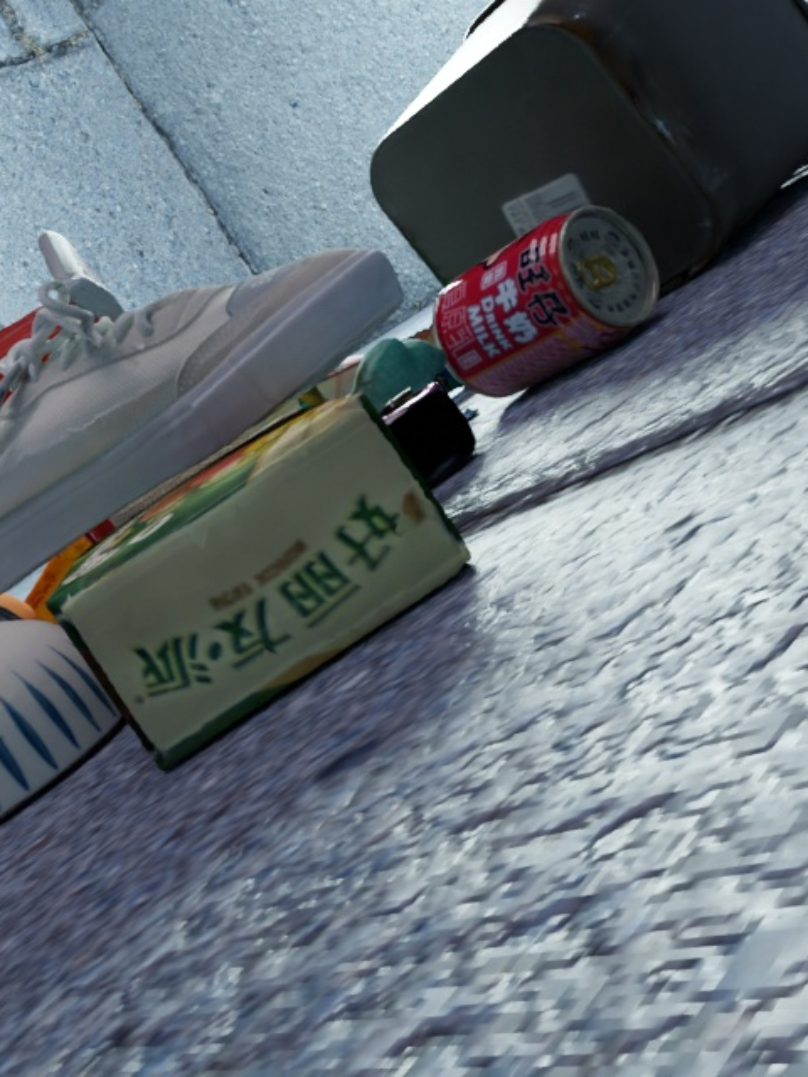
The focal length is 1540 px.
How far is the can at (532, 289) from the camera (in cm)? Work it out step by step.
Edges: (444, 353), (649, 246)
Actual span ≈ 11.1 cm
Apparent span = sqrt((649 - 444)^2 + (353 - 246)^2) = 231 px
Depth = focal length * actual span / apparent span = 1540 * 11.1 / 231 = 74.0 cm
